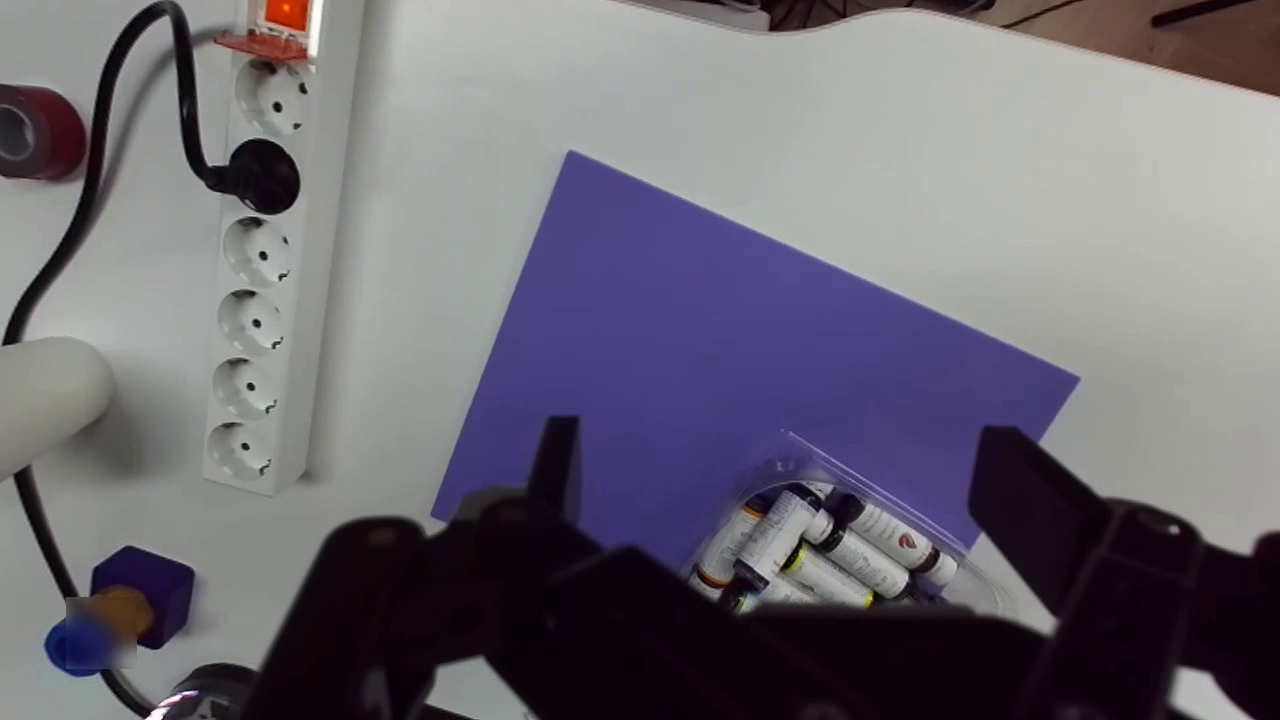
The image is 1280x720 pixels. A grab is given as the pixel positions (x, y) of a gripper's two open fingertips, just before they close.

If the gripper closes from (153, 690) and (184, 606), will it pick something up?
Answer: No

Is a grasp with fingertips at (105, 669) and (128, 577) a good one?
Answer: Yes

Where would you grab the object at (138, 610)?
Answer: [[60, 592], [160, 661]]

